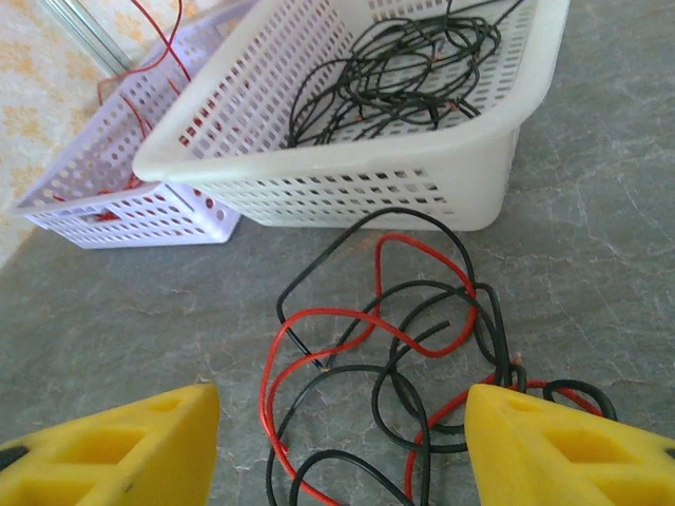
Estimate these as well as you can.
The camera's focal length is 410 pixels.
- the white basket at (316, 158) fingertip range: 4.7 inches
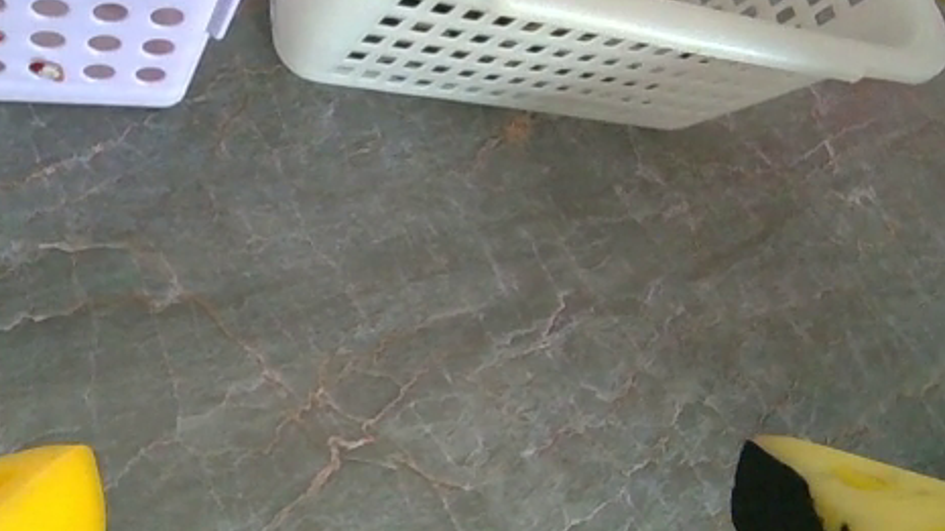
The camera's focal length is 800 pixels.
- the white basket at (576, 53) fingertip range: 7.6 inches
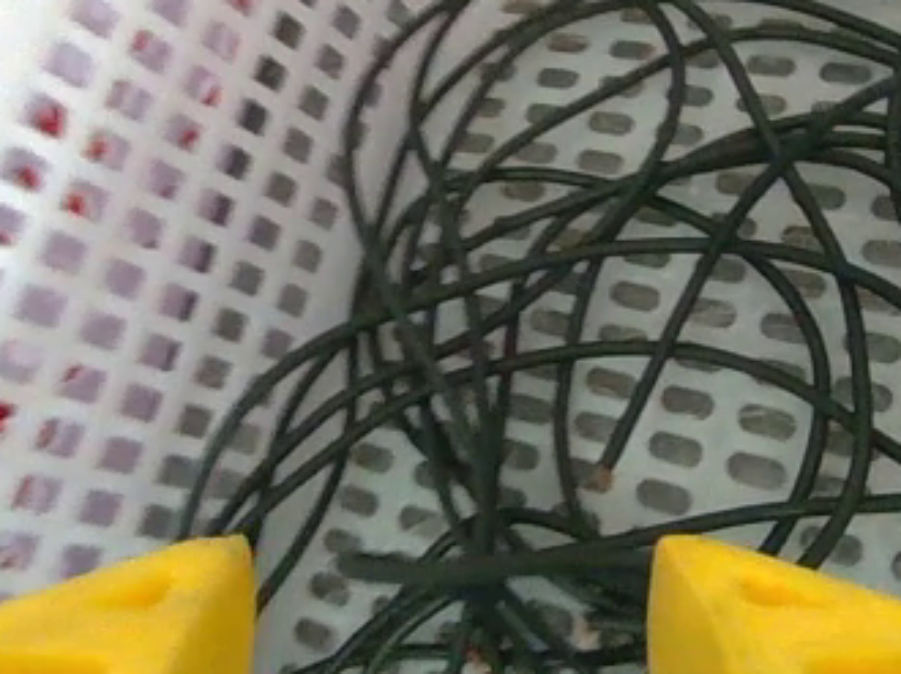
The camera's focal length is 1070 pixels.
- the basket at (110, 88) fingertip range: 5.2 inches
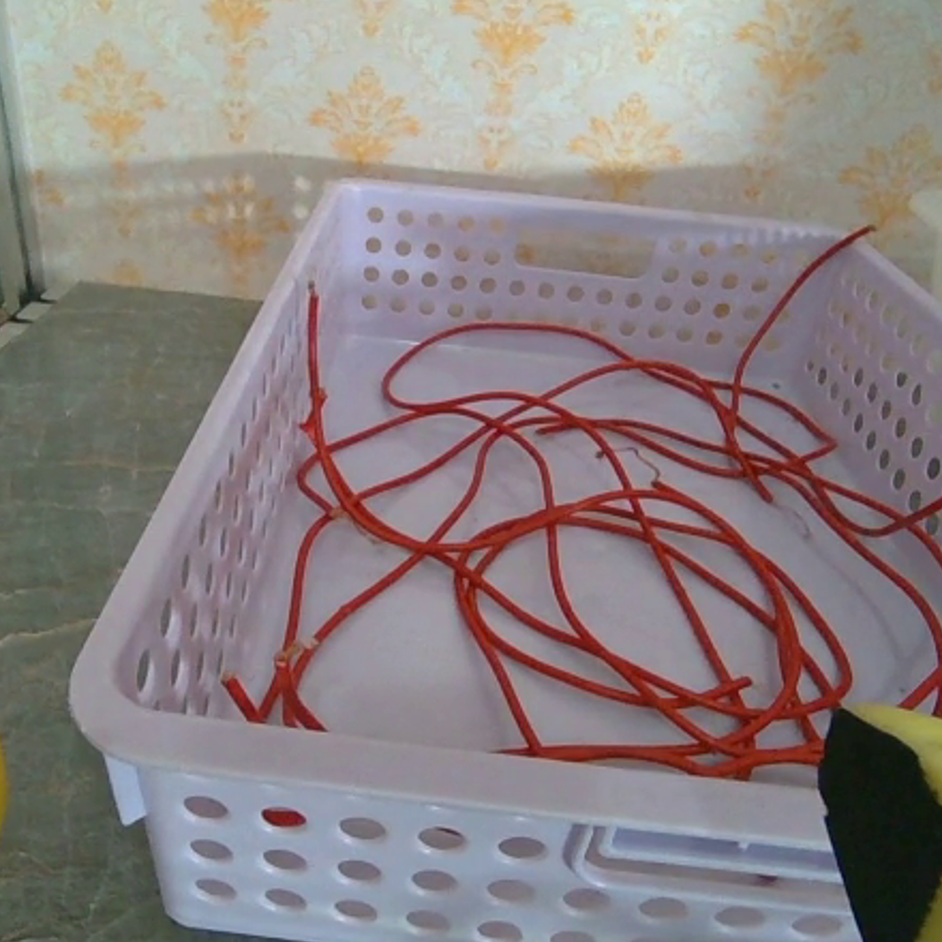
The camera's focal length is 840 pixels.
- the lavender basket at (232, 572) fingertip range: 5.4 inches
